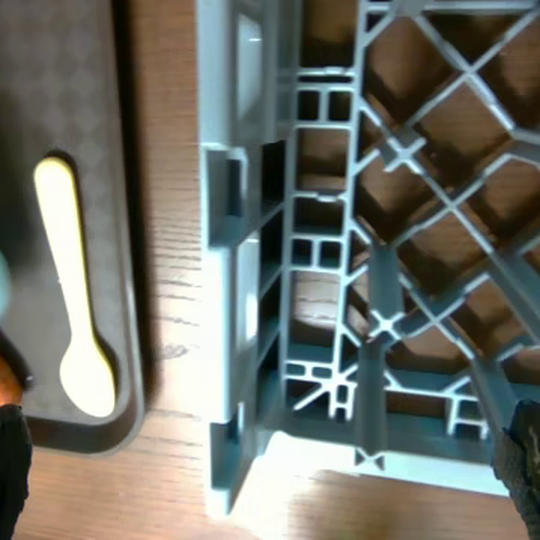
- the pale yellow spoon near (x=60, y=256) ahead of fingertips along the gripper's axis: 17.4 cm
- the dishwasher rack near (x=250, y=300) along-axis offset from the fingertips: 8.9 cm
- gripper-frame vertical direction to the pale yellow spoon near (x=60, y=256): Down
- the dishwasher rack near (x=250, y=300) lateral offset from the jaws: 0.4 cm left
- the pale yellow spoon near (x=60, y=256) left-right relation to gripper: Left
